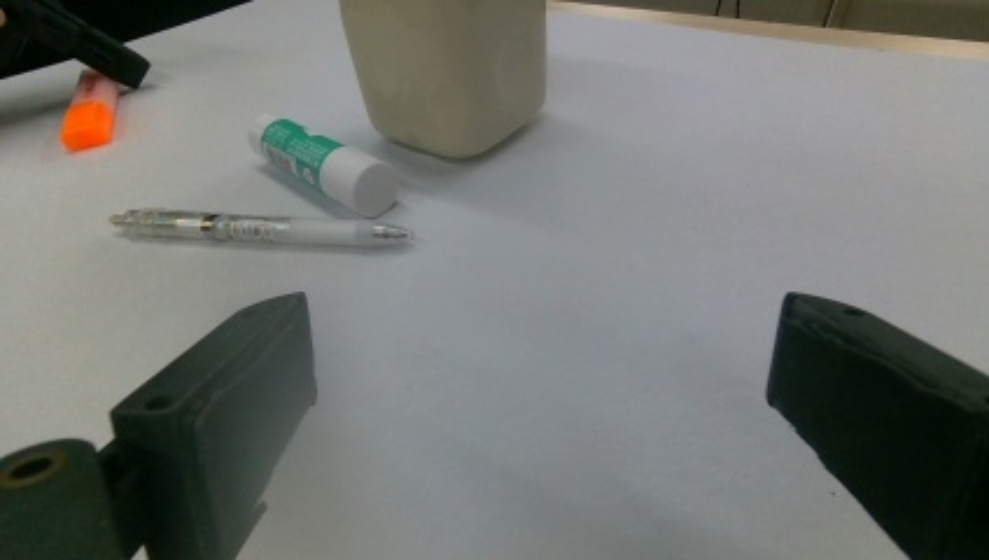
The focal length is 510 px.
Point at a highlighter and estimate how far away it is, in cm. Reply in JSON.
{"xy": [87, 124], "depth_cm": 31.0}
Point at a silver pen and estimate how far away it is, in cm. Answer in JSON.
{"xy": [152, 222], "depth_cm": 22.9}
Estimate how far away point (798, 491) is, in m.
0.126
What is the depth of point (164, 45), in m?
0.462
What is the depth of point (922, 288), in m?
0.171
